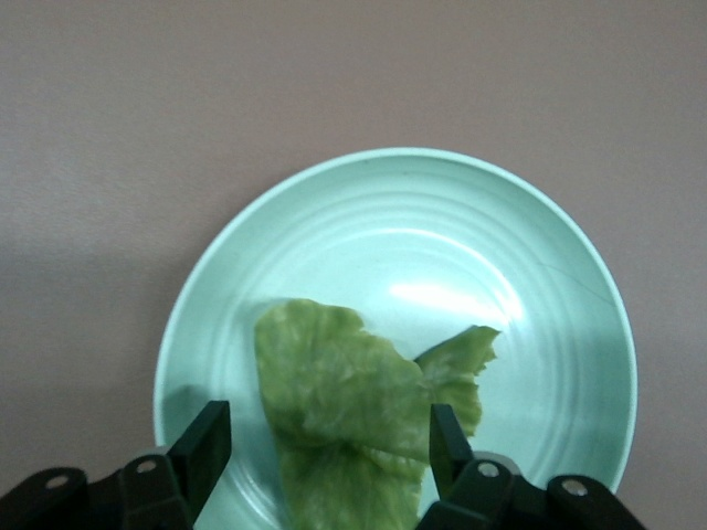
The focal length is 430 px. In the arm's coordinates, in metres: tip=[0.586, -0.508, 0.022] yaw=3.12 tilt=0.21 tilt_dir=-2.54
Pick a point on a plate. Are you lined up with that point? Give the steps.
Plate: at (431, 242)
Where the gripper would land: (329, 429)
Gap right in the picture ≈ 0.047 m
Gap up in the picture ≈ 0.074 m
Picture right, in the arm's axes = (cos(yaw), sin(yaw)) = (cos(3.12), sin(3.12)) = (-1.000, 0.022)
Picture up, in the arm's axes = (-sin(yaw), cos(yaw)) = (-0.022, -1.000)
Move = gap right * picture right + gap up * picture up = 0.047 * (-1.000, 0.022) + 0.074 * (-0.022, -1.000) = (-0.049, -0.073) m
New position = tip + move = (0.586, -0.508) + (-0.049, -0.073) = (0.537, -0.581) m
Distance to move = sqrt((-0.049)^2 + (-0.073)^2) = 0.088 m
Lined up (within 0.02 m)? 0.088 >= 0.02, so no
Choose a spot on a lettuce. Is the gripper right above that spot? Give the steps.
Lettuce: at (347, 403)
Where the gripper would land: (329, 429)
Gap right in the picture ≈ 0.007 m
Gap up in the picture ≈ 0.010 m
Picture right, in the arm's axes = (cos(yaw), sin(yaw)) = (cos(3.12), sin(3.12)) = (-1.000, 0.022)
Picture up, in the arm's axes = (-sin(yaw), cos(yaw)) = (-0.022, -1.000)
Move = gap right * picture right + gap up * picture up = 0.007 * (-1.000, 0.022) + 0.010 * (-0.022, -1.000) = (-0.007, -0.010) m
New position = tip + move = (0.586, -0.508) + (-0.007, -0.010) = (0.579, -0.518) m
Distance to move = sqrt((-0.007)^2 + (-0.010)^2) = 0.012 m
Lined up (within 0.02 m)? 0.012 < 0.02, so yes
